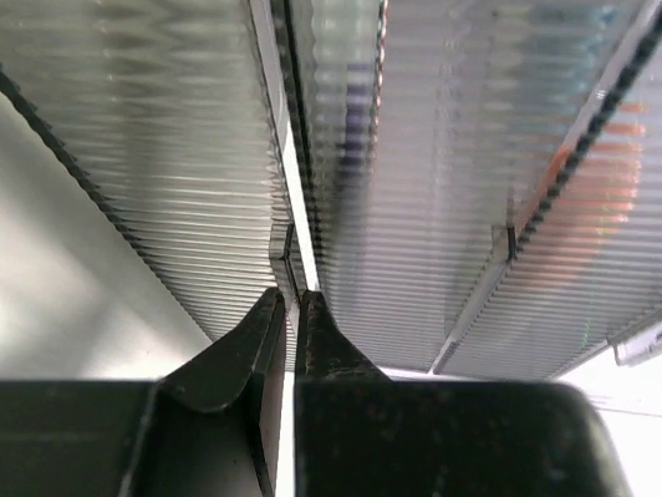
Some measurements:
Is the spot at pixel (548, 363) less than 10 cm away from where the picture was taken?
No.
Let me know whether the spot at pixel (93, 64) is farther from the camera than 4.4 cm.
Yes.
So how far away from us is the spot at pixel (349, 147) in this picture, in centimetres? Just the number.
10.0
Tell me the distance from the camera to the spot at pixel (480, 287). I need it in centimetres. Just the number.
14.8
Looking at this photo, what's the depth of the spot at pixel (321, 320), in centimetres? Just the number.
11.3
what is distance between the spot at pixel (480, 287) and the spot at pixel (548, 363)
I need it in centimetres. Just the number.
8.0
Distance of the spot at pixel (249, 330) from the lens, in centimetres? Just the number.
10.5
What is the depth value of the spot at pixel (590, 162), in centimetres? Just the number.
9.6
